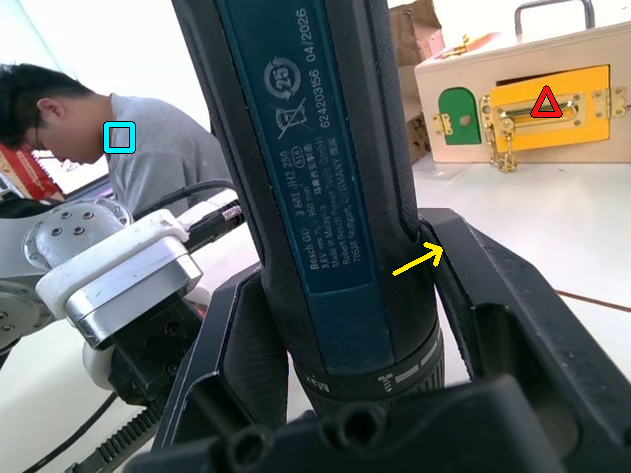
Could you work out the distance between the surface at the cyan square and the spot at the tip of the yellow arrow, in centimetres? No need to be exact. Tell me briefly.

Estimated: 94 centimeters.

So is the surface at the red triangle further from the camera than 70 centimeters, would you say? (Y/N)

N

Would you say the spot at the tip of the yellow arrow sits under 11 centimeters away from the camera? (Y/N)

Y

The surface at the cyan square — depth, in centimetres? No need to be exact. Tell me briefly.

86 centimeters.

